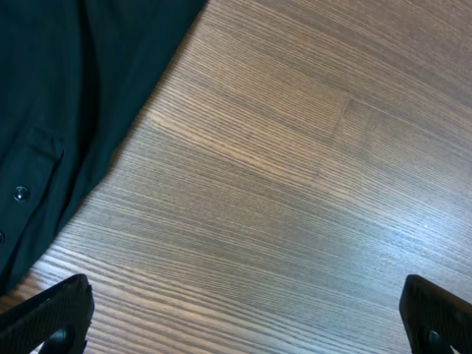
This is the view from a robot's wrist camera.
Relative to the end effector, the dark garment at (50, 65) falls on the left.
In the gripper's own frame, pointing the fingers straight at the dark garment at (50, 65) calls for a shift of 149 millimetres to the left and 43 millimetres up.
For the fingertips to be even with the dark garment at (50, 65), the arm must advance 179 millimetres.
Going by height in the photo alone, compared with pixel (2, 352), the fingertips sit higher.
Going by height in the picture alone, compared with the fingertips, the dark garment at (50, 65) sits higher.
